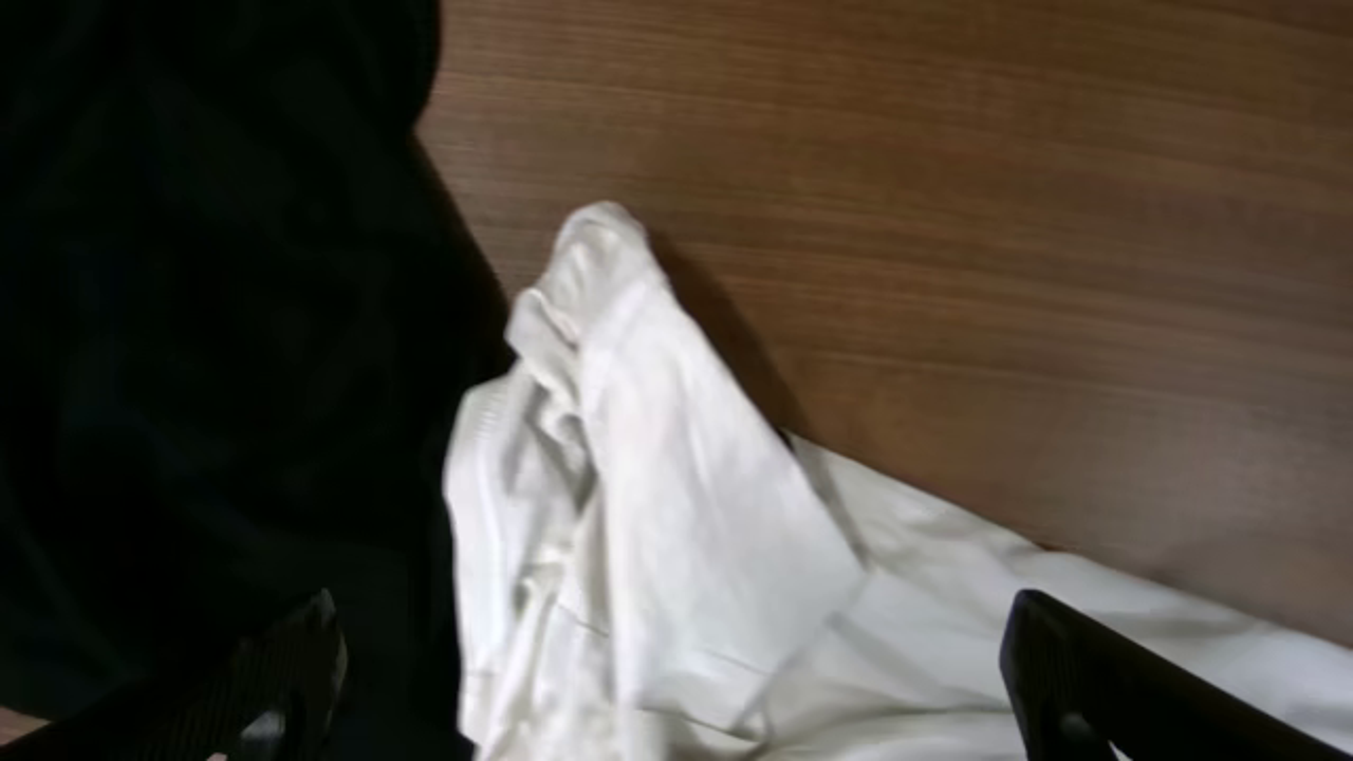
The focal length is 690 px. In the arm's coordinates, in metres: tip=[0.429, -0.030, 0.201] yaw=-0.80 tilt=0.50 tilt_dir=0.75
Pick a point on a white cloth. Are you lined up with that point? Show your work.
White cloth: at (848, 584)
Going straight down, the gripper lands at: (670, 495)
Offset right in the image ~ 0.071 m
Offset up in the image ~ -0.040 m
Image right, in the arm's axes = (cos(yaw), sin(yaw)) = (cos(-0.80), sin(-0.80)) = (0.697, -0.717)
Image up, in the arm's axes = (-sin(yaw), cos(yaw)) = (0.717, 0.697)
Move = offset right * image right + offset up * image up = 0.071 * (0.697, -0.717) + (-0.040) * (0.717, 0.697) = (0.021, -0.079) m
Target = tip + move = (0.429, -0.030) + (0.021, -0.079) = (0.450, -0.109) m
Length of the move = sqrt(0.021**2 + (-0.079)**2) = 0.082 m
Lined up (within 0.02 m)? 0.082 >= 0.02, so no
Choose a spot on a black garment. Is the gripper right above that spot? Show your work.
Black garment: at (250, 307)
Going straight down, the gripper lands at: (670, 495)
Offset right in the image ~ -0.163 m
Offset up in the image ~ 0.068 m
Image right, in the arm's axes = (cos(yaw), sin(yaw)) = (cos(-0.80), sin(-0.80)) = (0.697, -0.717)
Image up, in the arm's axes = (-sin(yaw), cos(yaw)) = (0.717, 0.697)
Move = offset right * image right + offset up * image up = -0.163 * (0.697, -0.717) + 0.068 * (0.717, 0.697) = (-0.065, 0.164) m
Target = tip + move = (0.429, -0.030) + (-0.065, 0.164) = (0.364, 0.134) m
Length of the move = sqrt((-0.065)**2 + 0.164**2) = 0.176 m
Lined up (within 0.02 m)? 0.176 >= 0.02, so no
